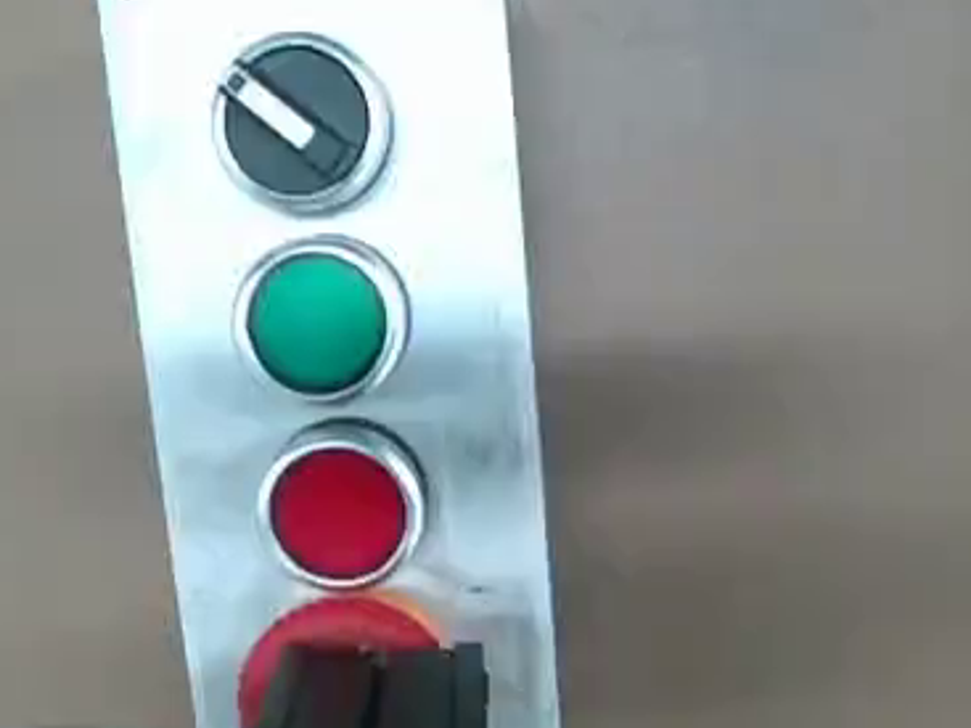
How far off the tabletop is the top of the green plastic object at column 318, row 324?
77 millimetres

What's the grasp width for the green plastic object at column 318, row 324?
24 millimetres

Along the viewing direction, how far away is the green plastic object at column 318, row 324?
174 millimetres

